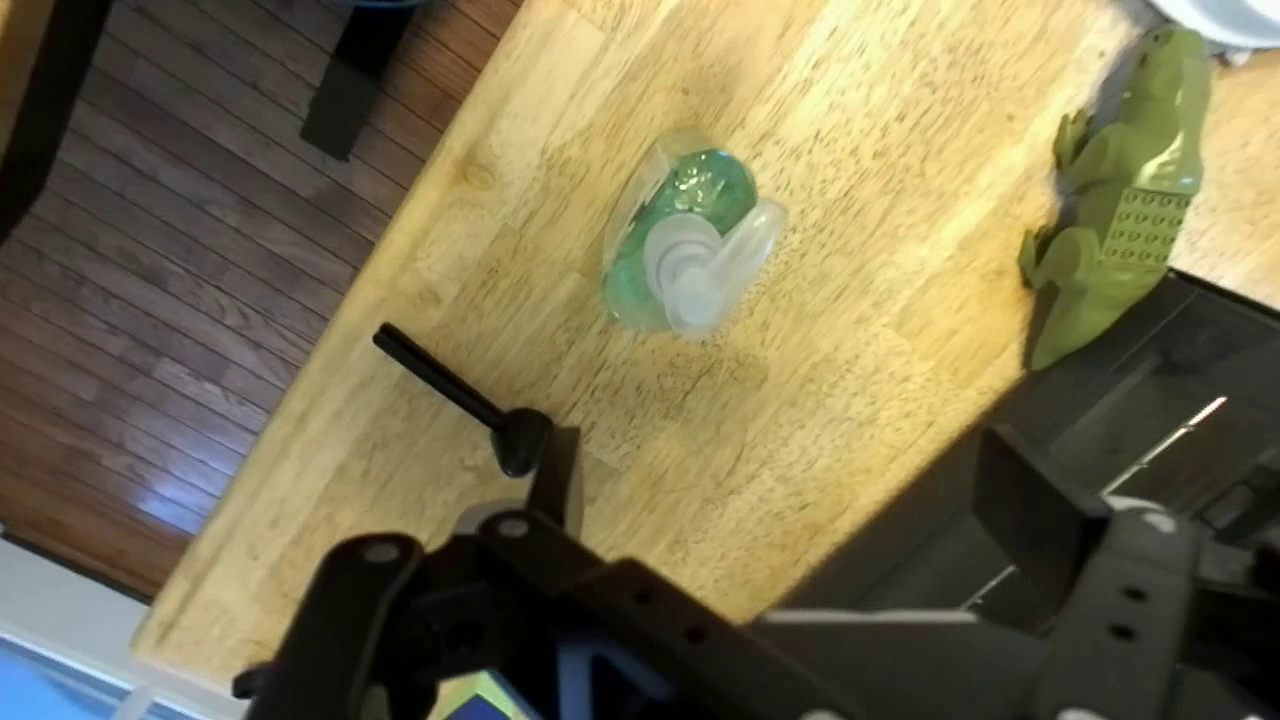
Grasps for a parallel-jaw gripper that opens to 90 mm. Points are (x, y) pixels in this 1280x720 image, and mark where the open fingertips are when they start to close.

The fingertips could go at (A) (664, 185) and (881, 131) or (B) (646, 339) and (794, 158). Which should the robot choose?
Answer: B

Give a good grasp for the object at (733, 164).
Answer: [[616, 226], [748, 304]]

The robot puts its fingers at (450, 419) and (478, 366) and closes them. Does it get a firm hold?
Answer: Yes

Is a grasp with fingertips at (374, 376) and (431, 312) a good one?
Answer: No

